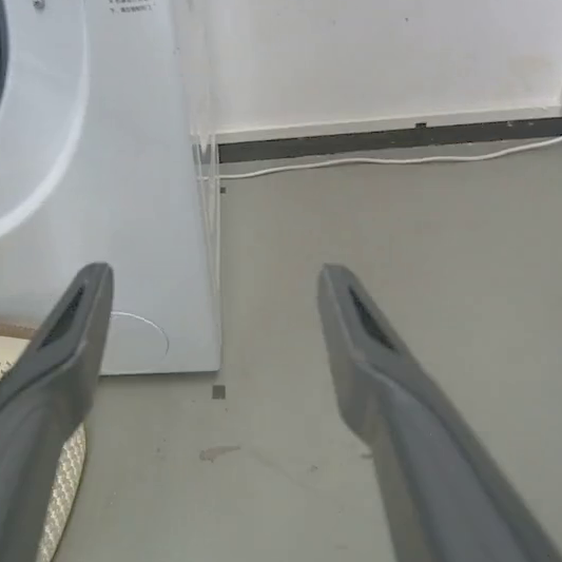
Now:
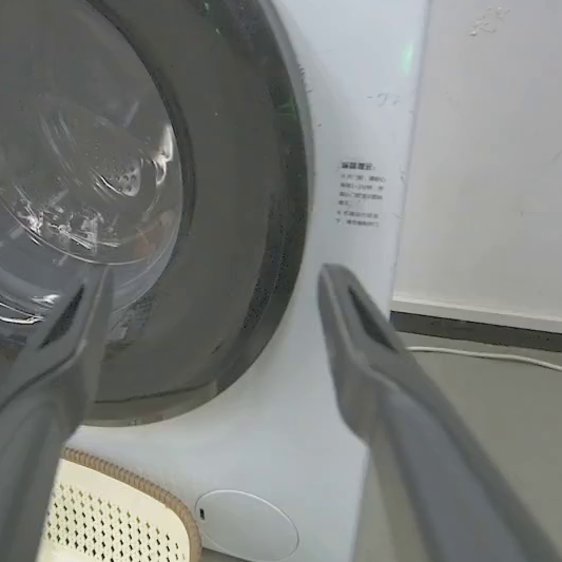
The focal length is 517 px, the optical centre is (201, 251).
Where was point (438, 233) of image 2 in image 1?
[263, 55]
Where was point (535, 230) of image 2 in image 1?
[347, 36]
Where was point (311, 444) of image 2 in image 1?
[153, 248]
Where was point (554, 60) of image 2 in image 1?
out of view
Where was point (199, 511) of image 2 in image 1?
hidden
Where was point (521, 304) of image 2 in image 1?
[347, 110]
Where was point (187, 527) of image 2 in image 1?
hidden
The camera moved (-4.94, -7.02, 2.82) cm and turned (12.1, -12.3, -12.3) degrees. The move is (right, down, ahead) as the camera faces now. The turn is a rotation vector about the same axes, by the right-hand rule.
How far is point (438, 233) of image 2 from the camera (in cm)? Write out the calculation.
In image 1: (263, 55)
Lens distortion: small
With the camera's turn undone = (263, 55) rotated by (-12.1, 12.3, 12.3) degrees = (403, 194)
Disparity in y = 194 - 233 = -39 px
Pixels from centre = 194 - 251 = -57 px
Depth = (focal length * move down - pixels from centre * move ahead) / disparity = (517 * (-7.02) - (-57) * 2.82) / (-39) = (-3629.34 - (-160.74)) / (-39) = -3468.6 / (-39) = 88.9 cm
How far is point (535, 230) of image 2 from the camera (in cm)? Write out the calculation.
In image 1: (347, 36)
Lens distortion: small
With the camera's turn undone = (347, 36) rotated by (-12.1, 12.3, 12.3) degrees = (497, 189)
Disparity in y = 189 - 230 = -41 px
Pixels from centre = 189 - 251 = -62 px
Depth = (focal length * move down - pixels from centre * move ahead) / disparity = (517 * (-7.02) - (-62) * 2.82) / (-41) = (-3629.34 - (-174.84)) / (-41) = -3454.5 / (-41) = 84.3 cm
